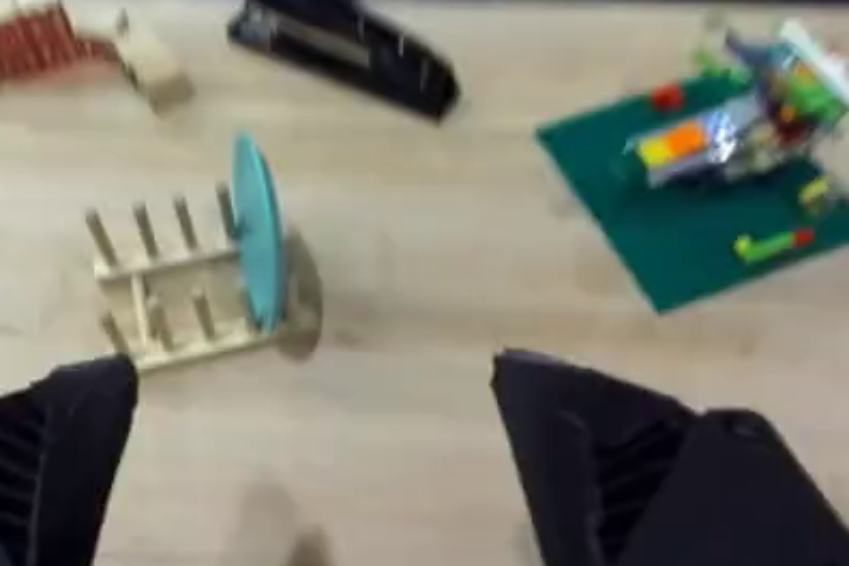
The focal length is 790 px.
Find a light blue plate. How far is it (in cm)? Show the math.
Location: (254, 189)
Opposite edges: (248, 135), (270, 328)
Size in the image = √((270 - 248)² + (328 - 135)²) = 194 px
Physical size ≈ 10.3 cm
Depth = focal length · physical size / size in the image = 790 · 10.3 / 194 = 41.9 cm
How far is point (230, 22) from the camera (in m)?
0.604
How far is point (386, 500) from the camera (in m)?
0.432
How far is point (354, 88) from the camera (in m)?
0.578
